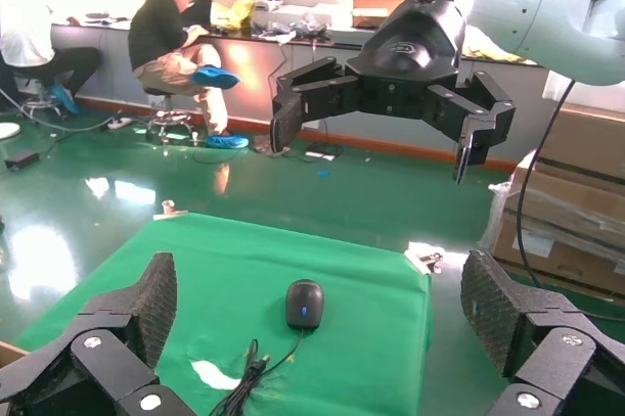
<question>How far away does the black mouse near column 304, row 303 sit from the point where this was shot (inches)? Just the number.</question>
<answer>27</answer>
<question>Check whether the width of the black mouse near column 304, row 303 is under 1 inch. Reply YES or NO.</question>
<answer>NO</answer>
